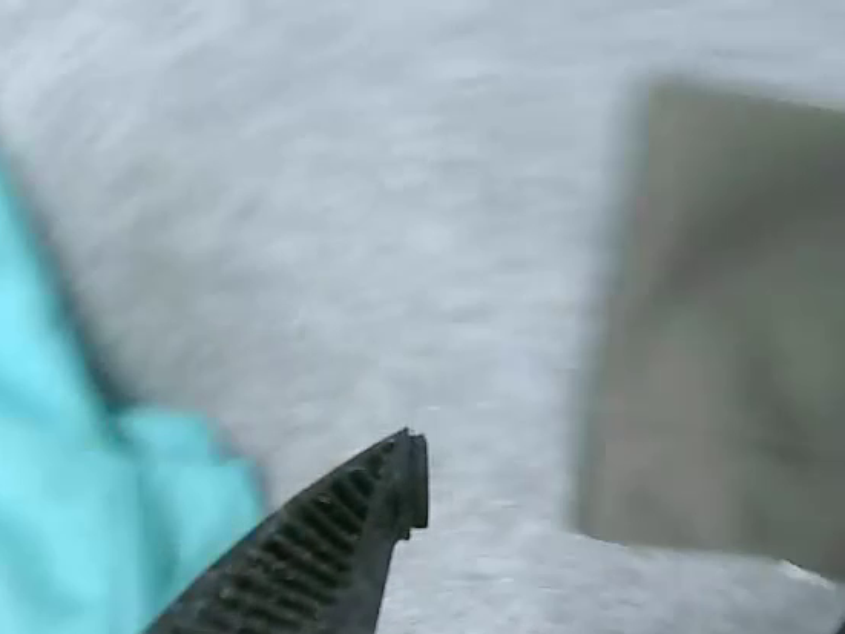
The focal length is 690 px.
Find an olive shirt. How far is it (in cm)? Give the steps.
Pixel: (769, 329)
Endpoints: (757, 554), (832, 109)
Size in the image = sqrt((832 - 757)^2 + (554 - 109)^2) = 451 px
Physical size: about 15.8 cm
Distance = focal length * physical size / size in the image = 690 * 15.8 / 451 = 24.2 cm
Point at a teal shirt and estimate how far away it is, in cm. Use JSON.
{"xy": [78, 508], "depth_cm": 24.9}
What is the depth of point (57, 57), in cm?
22.9
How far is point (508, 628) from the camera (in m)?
0.274
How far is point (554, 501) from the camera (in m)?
0.261
